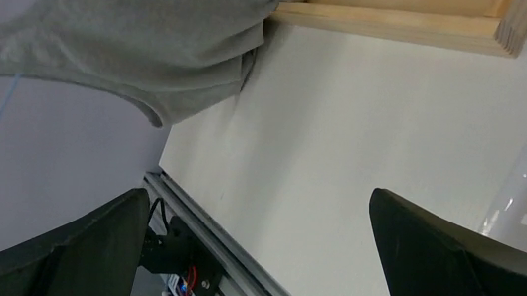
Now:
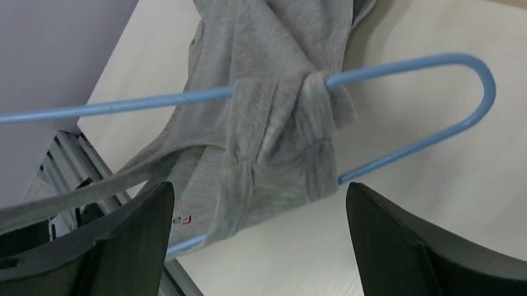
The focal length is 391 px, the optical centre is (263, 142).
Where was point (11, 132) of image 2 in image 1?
[115, 176]
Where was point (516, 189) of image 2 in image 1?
[413, 150]
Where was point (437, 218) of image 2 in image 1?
[376, 176]
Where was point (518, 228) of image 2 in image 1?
[416, 172]
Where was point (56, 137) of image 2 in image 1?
[145, 177]
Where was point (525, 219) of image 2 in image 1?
[419, 165]
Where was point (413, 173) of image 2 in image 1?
[362, 152]
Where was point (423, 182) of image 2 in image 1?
[368, 156]
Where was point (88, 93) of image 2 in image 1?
[165, 141]
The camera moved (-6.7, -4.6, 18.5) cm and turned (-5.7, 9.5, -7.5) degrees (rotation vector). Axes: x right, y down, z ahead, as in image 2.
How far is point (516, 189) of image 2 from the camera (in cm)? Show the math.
Match in image 1: (413, 150)
Lens distortion: small
With the camera's turn undone = (413, 150) rotated by (5.7, -9.5, 7.5) degrees = (343, 126)
Disparity in x = 343 − 516 = -173 px
Pixels from centre = 343 − 263 = 80 px
Depth = (focal length × move right − pixels from centre × move ahead) / disparity = (391 × (-6.7) − 80 × 18.5) / (-173) = (-2619.7 − 1480) / (-173) = -4099.7 / (-173) = 23.7 cm
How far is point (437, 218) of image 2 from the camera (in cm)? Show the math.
Match in image 1: (376, 176)
Lens distortion: small
With the camera's turn undone = (376, 176) rotated by (5.7, -9.5, 7.5) degrees = (305, 146)
Disparity in x = 305 − 437 = -132 px
Pixels from centre = 305 − 263 = 42 px
Depth = (focal length × move right − pixels from centre × move ahead) / disparity = (391 × (-6.7) − 42 × 18.5) / (-132) = (-2619.7 − 777) / (-132) = -3396.7 / (-132) = 25.7 cm
